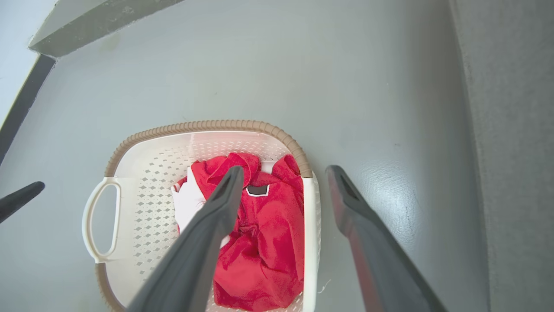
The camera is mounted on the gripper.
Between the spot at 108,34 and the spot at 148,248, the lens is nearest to the spot at 148,248.
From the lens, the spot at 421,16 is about 298 mm away.
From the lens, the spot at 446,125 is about 267 mm away.
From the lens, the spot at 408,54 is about 297 mm away.
